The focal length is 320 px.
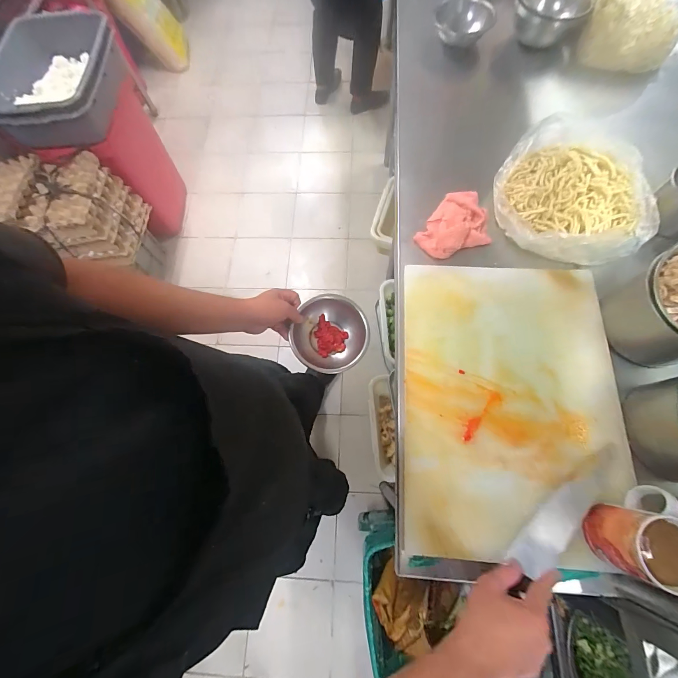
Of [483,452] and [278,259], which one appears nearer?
[483,452]

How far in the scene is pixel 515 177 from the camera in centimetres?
64.9

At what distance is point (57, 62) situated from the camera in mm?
1230

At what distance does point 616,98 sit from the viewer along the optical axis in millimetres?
815

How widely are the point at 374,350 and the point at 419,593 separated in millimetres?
838

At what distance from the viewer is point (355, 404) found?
1387 mm

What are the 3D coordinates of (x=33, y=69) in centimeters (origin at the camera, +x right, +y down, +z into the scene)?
(-117.9, -103.7, 122.7)

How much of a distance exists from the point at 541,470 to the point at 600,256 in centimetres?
40.1

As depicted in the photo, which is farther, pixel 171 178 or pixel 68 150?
pixel 171 178

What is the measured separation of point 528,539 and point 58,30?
2.08 m

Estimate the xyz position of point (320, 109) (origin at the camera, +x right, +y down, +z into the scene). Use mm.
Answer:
(-121, -1501, 2082)

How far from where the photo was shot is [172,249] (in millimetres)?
1791

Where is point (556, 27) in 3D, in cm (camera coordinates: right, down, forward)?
(54.7, -78.5, 80.3)

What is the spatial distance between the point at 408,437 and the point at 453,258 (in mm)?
365

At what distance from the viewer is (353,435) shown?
53.75 inches

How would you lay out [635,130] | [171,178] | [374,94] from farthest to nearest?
1. [374,94]
2. [171,178]
3. [635,130]

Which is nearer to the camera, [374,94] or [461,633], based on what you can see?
[461,633]

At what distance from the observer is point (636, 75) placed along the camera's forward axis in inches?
31.80

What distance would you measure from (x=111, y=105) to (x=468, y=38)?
1.54 meters

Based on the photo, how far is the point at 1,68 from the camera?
1201 millimetres

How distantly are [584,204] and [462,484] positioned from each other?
23.09 inches

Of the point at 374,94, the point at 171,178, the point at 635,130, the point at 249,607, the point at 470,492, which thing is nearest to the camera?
the point at 249,607

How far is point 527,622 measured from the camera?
1.209ft
